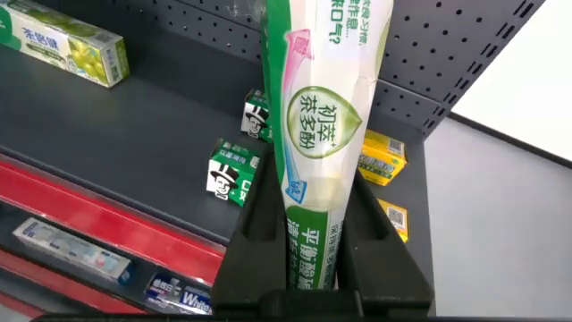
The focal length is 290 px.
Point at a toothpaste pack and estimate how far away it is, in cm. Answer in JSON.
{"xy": [56, 242], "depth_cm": 57.8}
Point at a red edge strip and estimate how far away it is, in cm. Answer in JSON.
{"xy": [84, 213], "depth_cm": 26.7}
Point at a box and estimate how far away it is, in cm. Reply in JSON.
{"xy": [58, 39], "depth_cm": 33.1}
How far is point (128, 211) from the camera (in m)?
0.260
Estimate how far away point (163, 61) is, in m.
0.413
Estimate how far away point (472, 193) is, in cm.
171.7
